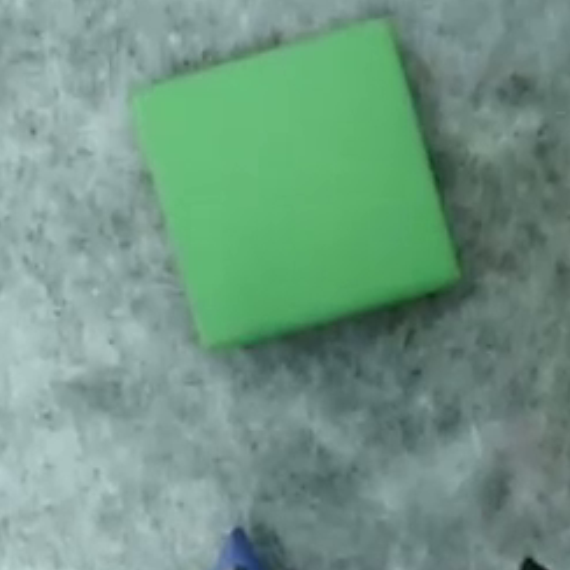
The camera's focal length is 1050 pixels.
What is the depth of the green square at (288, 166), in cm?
13.3
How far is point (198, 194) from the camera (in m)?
0.137
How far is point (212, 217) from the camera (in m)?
0.138
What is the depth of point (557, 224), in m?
0.155
